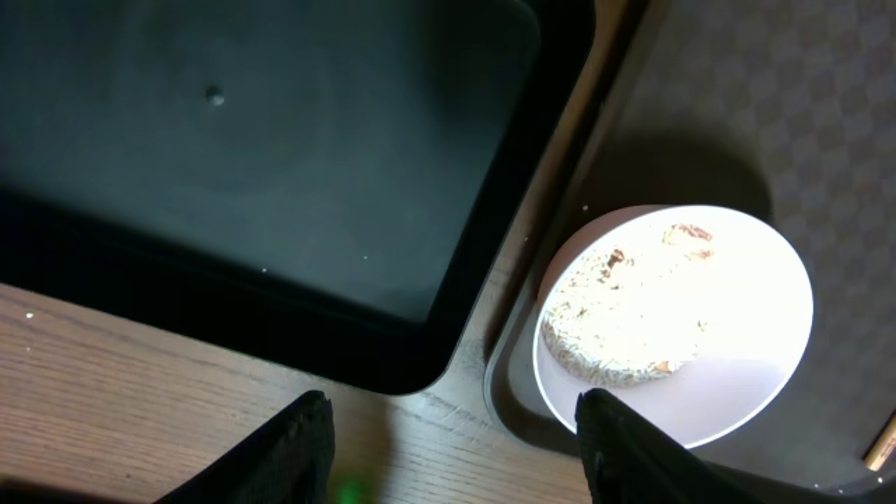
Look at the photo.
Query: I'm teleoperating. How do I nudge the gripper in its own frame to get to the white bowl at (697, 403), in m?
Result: right 0.116 m, down 0.084 m and forward 0.088 m
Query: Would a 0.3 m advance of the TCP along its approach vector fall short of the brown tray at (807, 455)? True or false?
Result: false
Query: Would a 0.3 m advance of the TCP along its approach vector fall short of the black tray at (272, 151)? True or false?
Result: false
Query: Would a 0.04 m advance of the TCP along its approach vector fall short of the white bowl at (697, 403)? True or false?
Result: true
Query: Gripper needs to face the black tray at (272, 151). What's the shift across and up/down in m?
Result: left 0.081 m and up 0.023 m
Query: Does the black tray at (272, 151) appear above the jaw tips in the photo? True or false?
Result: true
